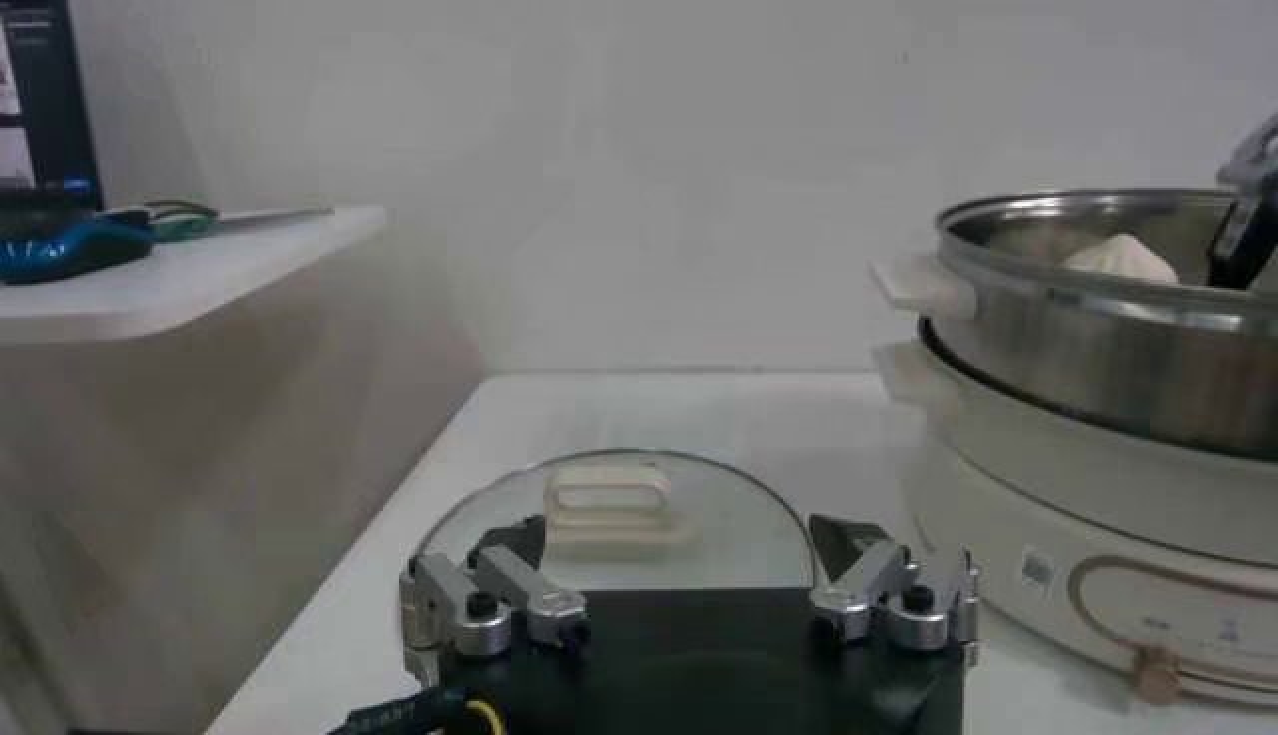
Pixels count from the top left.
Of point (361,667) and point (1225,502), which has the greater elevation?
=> Point (1225,502).
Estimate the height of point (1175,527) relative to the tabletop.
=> 10.7 centimeters.
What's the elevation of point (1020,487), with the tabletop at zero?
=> 9.6 centimeters.
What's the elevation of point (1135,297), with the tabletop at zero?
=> 21.4 centimeters.
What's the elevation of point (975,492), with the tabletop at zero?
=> 7.8 centimeters.
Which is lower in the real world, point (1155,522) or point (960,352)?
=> Point (1155,522).
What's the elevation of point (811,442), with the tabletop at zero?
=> 0.0 centimeters.
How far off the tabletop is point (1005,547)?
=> 5.6 centimeters.
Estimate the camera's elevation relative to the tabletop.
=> 30.9 centimeters.
